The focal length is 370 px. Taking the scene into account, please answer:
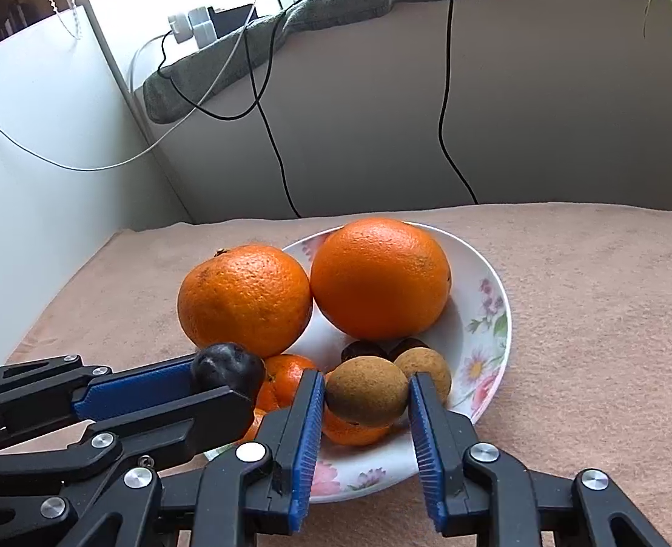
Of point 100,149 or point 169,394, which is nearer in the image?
point 169,394

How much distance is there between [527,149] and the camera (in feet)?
1.12

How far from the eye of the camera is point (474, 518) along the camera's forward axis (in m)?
0.06

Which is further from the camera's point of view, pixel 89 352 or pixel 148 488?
pixel 89 352

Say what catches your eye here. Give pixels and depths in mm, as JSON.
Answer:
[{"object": "flowered plate", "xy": [487, 292], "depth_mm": 173}, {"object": "brown round fruit", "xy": [367, 391], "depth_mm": 109}, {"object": "bench", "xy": [632, 389], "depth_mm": 130}]

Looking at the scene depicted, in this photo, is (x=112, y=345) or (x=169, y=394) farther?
(x=112, y=345)

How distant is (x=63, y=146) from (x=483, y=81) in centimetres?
56.1

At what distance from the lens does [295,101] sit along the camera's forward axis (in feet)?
1.34

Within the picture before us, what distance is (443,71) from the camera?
326mm

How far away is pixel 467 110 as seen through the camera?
0.34 metres

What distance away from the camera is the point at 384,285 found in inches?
6.54

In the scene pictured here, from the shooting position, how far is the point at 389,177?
43.3cm

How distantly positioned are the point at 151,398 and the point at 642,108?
1.472ft

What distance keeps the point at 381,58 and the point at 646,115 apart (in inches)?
11.21

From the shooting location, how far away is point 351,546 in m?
0.13

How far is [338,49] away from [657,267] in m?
0.36

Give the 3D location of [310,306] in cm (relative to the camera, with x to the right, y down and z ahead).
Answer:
(-1.3, 1.7, 19.2)

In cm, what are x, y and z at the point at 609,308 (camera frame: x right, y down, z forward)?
(15.2, 1.8, 16.7)
